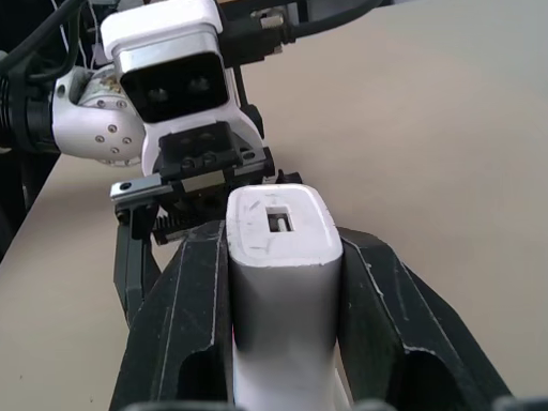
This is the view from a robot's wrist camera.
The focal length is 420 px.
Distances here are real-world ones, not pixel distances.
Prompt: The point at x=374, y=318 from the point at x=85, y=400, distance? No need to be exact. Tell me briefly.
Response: 0.18 m

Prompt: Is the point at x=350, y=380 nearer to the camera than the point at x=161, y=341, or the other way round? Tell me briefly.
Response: The point at x=161, y=341 is the nearer one.

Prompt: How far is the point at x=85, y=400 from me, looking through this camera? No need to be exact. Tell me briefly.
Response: About 0.19 m.

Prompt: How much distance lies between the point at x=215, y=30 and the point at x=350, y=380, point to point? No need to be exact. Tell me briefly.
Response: About 0.13 m, straight-line.

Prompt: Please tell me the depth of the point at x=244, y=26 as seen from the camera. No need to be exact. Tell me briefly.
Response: The point at x=244, y=26 sits about 0.18 m away.

